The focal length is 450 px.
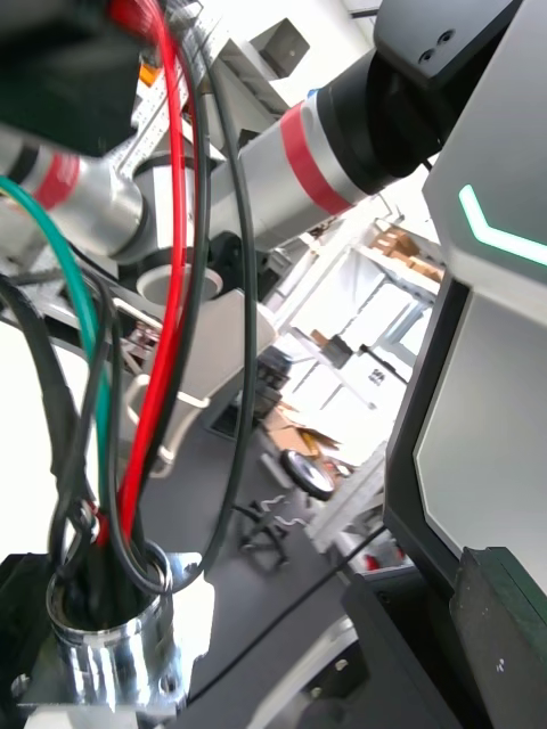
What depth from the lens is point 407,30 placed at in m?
0.257

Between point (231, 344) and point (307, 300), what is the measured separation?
204.3 centimetres

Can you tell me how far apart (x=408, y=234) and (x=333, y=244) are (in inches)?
23.77

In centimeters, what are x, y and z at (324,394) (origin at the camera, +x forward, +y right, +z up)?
(349.4, 42.5, -24.8)

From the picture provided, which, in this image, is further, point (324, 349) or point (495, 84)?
point (324, 349)

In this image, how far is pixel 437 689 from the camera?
19.4 centimetres

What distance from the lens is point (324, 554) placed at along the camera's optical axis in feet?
9.337

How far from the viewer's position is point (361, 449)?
126.83 inches

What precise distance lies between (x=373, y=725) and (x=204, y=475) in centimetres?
213.8

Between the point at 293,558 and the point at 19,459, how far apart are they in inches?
89.63

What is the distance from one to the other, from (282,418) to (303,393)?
0.313m

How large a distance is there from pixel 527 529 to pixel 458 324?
0.078m

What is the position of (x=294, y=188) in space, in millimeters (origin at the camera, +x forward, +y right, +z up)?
(360, 20, 141)

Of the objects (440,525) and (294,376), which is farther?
(294,376)

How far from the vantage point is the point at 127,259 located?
390 mm

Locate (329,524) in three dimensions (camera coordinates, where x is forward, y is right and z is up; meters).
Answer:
(2.838, 0.383, -1.030)

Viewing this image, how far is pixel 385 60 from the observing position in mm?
294

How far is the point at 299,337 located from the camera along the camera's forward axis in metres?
3.477

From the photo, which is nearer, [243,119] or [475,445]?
[475,445]

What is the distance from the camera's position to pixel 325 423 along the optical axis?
340.4 centimetres

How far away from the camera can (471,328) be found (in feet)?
0.553

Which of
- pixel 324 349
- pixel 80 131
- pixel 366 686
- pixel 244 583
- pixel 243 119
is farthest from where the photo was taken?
pixel 324 349

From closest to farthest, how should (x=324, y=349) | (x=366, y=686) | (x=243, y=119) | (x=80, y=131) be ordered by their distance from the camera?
1. (x=80, y=131)
2. (x=366, y=686)
3. (x=243, y=119)
4. (x=324, y=349)
